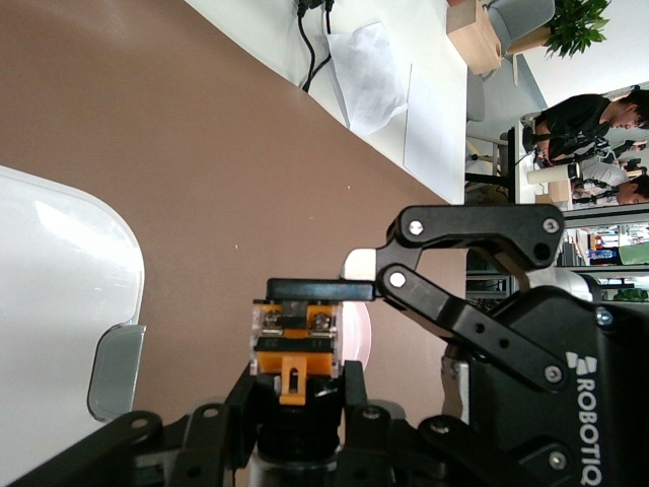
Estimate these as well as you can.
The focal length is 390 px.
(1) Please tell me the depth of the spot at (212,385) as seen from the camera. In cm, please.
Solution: Approximately 49.7 centimetres
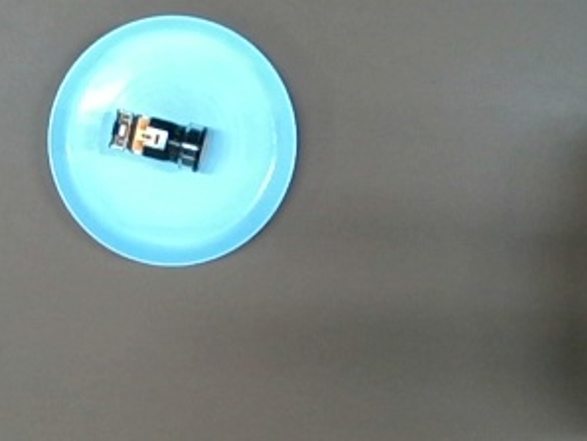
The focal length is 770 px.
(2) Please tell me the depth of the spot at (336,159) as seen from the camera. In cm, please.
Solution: Approximately 60.3 centimetres
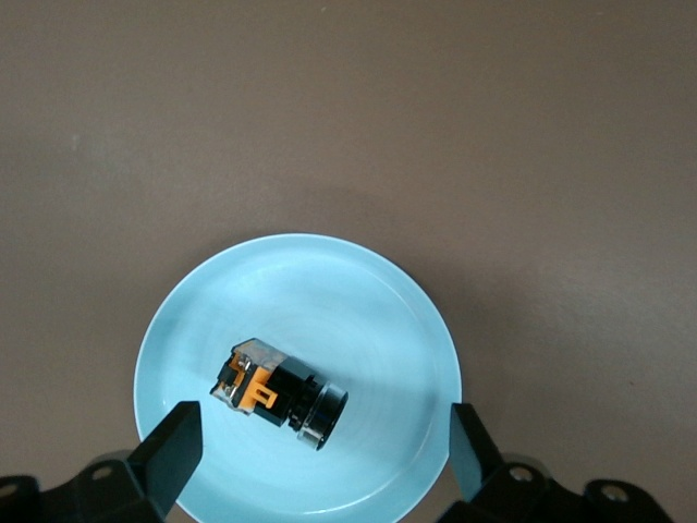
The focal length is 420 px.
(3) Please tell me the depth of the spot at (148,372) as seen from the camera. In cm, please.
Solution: Approximately 24.3 centimetres
